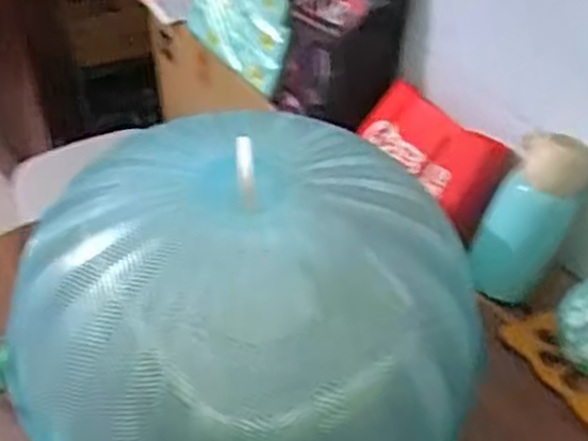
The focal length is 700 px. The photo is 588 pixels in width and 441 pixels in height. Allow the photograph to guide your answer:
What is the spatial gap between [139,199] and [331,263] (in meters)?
0.19

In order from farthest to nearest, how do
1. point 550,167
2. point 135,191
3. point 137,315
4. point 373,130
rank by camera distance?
1. point 373,130
2. point 550,167
3. point 135,191
4. point 137,315

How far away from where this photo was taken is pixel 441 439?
669 millimetres

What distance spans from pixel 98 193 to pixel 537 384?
485 mm

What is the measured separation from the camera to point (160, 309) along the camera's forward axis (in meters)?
0.60

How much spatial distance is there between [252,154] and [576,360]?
0.39 meters

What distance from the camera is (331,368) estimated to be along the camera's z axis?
640 millimetres

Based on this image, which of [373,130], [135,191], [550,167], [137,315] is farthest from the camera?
[373,130]

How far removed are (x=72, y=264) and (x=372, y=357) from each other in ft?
0.94

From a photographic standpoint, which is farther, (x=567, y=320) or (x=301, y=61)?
(x=301, y=61)

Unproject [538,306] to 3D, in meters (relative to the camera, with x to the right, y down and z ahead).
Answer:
(0.278, 0.098, 0.803)

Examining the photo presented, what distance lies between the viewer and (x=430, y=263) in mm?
671

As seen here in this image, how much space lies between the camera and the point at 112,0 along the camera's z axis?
136.8 cm

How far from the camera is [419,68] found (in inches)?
38.22

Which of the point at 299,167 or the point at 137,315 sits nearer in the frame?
the point at 137,315

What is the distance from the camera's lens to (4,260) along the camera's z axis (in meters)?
0.83

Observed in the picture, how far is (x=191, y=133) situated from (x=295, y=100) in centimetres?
33.9

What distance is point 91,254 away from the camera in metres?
0.64

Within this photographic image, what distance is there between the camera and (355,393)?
642 mm

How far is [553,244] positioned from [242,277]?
0.36 m

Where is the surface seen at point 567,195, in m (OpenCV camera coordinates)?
(0.289, -0.027, 0.747)

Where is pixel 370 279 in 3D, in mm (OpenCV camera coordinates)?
(70, 54, 648)

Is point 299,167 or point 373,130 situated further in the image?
point 373,130
